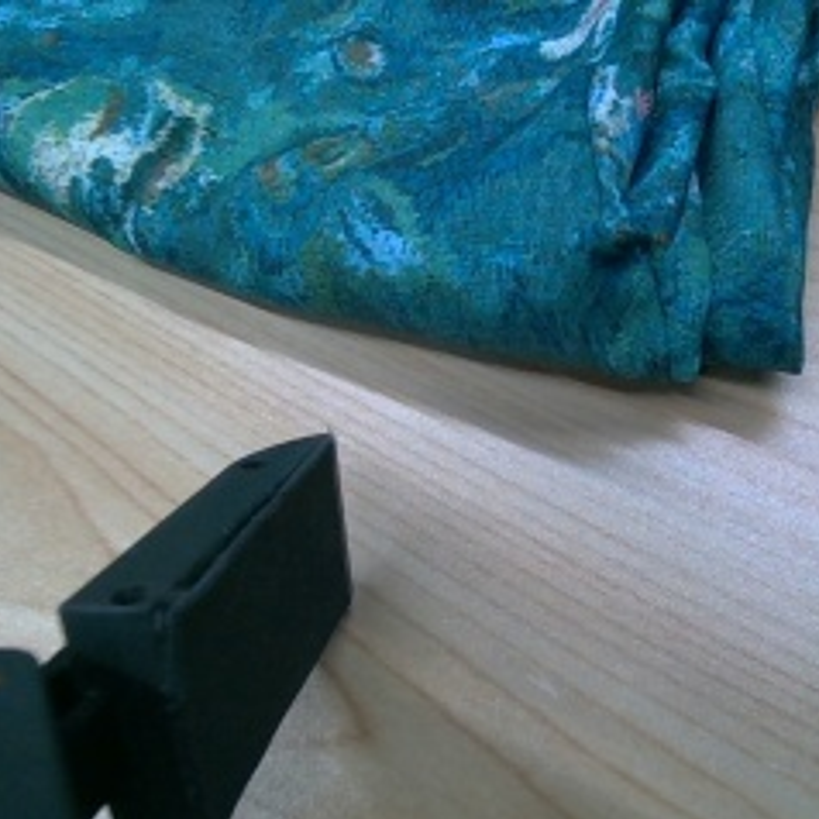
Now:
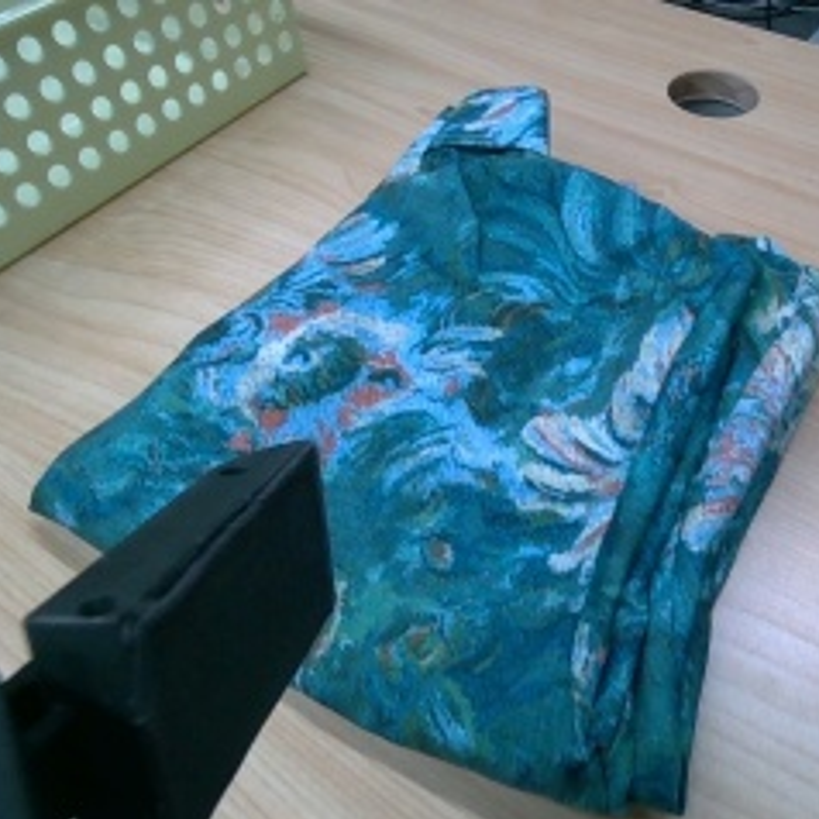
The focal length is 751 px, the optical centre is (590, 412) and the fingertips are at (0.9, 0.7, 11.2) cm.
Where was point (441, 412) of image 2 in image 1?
out of view
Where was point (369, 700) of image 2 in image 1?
[246, 239]
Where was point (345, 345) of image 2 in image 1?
out of view
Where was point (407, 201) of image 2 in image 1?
out of view
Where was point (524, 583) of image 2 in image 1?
[502, 75]
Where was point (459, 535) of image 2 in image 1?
[392, 30]
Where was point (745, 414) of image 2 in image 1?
out of view
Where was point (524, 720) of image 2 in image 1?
[509, 200]
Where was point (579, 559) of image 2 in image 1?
[590, 29]
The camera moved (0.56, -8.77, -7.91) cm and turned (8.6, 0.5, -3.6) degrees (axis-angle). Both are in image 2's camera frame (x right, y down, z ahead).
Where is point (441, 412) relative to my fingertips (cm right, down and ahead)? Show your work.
Match in image 1: out of view, so can't triangulate
Depth by eye ≈ 25.2 cm
Right of the camera = (x - centre x) × depth / focal length = (441 - 590) × 25.2 / 751 = -5.0 cm
Down from the camera = (y - centre y) × depth / focal length = (412 - 412) × 25.2 / 751 = 0.0 cm
From the fingertips = (right, down, depth) - fingertips = (-5.0, 0.0, 25.2) - (0.9, 0.7, 11.2) = (-5.9, -0.7, 14.0) cm
Between the fingers? no
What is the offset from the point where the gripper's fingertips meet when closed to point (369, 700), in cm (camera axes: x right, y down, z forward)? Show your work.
Match in image 1: (246, 239)
Lens distortion: small
Without the rotation = (246, 239) rotated by (-8.6, -0.5, 3.6) degrees = (255, 333)
Parallax in y = 333 - 700 = -367 px
Pixels from centre = 333 - 412 = -79 px
Depth = (focal length × move down - pixels from centre × move ahead) / parallax = (751 × (-8.77) - (-79) × (-7.91)) / (-367) = (-6586.27 - 624.89) / (-367) = -7211.16 / (-367) = 19.6 cm
Right of the camera = (x - centre x) × depth / focal length = (369 - 590) × 19.6 / 751 = -5.8 cm
Down from the camera = (y - centre y) × depth / focal length = (700 - 412) × 19.6 / 751 = 7.5 cm
From the fingertips = (right, down, depth) - fingertips = (-5.8, 7.5, 19.6) - (0.9, 0.7, 11.2) = (-6.7, 6.8, 8.4) cm
Between the fingers? no
